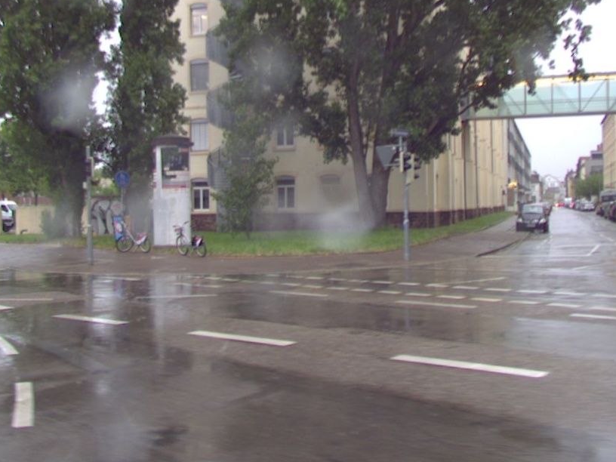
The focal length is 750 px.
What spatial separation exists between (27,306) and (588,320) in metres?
8.99

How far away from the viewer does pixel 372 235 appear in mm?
34991

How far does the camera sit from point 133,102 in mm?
30442

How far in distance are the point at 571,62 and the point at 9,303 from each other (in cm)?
2485

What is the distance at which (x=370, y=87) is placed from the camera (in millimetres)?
38418

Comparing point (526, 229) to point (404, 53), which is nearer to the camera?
point (404, 53)

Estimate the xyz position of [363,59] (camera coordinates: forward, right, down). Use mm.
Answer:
(31193, 2295, -6953)

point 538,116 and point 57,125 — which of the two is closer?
point 57,125

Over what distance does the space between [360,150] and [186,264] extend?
1557cm

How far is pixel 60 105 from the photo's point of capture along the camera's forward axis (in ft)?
112

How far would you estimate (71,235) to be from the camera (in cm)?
3375

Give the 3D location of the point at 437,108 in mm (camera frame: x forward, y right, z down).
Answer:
(33373, 5695, -5285)

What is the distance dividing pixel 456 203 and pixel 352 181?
11542 mm

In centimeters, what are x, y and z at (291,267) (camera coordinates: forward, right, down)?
(2104, -45, 98)

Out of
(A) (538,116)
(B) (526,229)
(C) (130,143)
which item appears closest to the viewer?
(C) (130,143)

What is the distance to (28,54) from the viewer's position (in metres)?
29.3

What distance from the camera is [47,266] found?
983 inches

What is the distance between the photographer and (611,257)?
75.1ft

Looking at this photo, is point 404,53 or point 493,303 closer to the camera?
point 493,303

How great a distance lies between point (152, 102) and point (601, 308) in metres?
23.5

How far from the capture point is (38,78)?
2978 cm

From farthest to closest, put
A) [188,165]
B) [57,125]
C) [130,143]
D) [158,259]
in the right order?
[130,143] → [57,125] → [188,165] → [158,259]

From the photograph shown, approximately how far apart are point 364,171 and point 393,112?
496 cm
